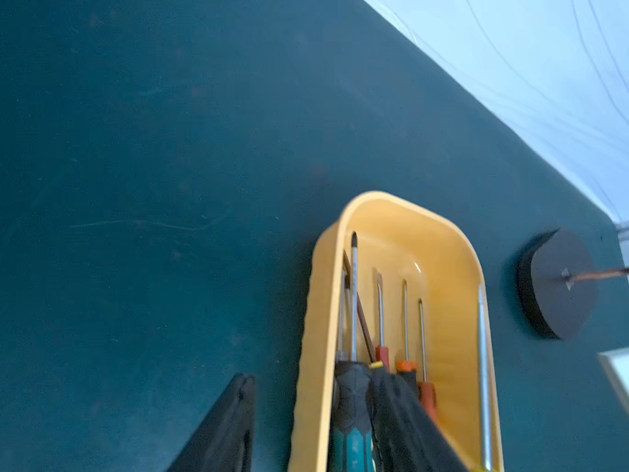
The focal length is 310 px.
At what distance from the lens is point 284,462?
0.223 meters

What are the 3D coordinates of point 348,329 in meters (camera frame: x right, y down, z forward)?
(0.029, 0.075, 0.269)

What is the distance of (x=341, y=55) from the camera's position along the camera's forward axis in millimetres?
374

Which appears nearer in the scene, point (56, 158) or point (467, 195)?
point (56, 158)

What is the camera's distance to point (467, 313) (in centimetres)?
28.5

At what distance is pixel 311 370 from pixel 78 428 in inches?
5.35

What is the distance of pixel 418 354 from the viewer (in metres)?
0.301

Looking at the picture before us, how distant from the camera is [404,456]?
0.077 m

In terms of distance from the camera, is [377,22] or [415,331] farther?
[377,22]

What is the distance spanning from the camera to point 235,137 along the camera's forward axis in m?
0.273

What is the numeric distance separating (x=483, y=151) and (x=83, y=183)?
1.676 feet

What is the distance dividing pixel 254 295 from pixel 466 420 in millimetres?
201

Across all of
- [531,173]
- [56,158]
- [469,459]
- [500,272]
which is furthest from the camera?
[531,173]

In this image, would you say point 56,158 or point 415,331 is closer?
point 56,158

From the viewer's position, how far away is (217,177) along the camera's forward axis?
256mm

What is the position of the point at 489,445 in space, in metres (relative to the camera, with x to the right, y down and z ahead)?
(0.130, 0.145, 0.232)

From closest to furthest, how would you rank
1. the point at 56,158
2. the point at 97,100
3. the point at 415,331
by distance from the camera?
the point at 56,158 → the point at 97,100 → the point at 415,331

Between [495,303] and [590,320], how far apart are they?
0.242 metres

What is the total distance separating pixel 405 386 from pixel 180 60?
11.64 inches

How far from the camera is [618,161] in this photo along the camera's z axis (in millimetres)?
565

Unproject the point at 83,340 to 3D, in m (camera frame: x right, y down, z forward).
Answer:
(-0.139, 0.058, 0.190)

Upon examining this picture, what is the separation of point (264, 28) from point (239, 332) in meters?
0.294

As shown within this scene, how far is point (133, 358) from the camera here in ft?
0.652
